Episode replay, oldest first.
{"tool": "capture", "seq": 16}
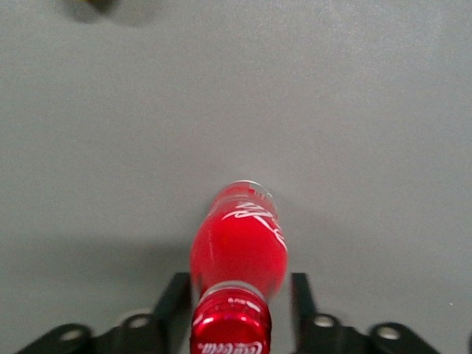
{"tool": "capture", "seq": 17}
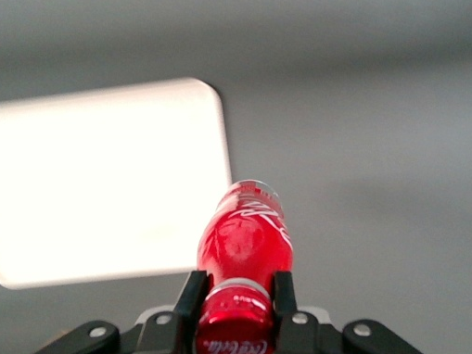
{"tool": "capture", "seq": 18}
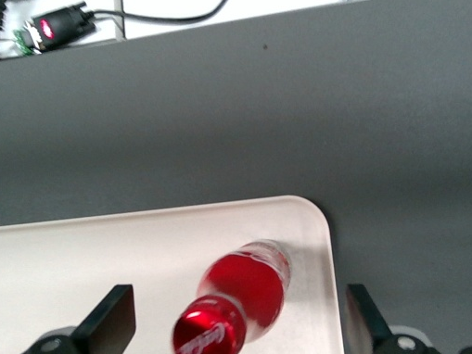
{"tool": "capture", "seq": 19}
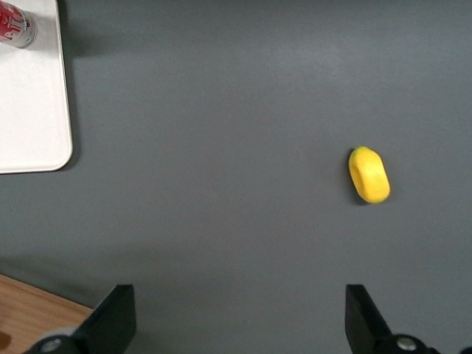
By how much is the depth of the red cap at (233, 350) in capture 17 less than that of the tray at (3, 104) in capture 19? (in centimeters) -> 41.1 cm
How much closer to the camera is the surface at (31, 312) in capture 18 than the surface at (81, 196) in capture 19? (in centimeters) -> 19.3 cm
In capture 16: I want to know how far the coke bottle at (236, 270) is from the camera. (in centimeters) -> 14.2 cm
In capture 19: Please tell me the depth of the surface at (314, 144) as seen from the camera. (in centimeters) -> 53.2 cm
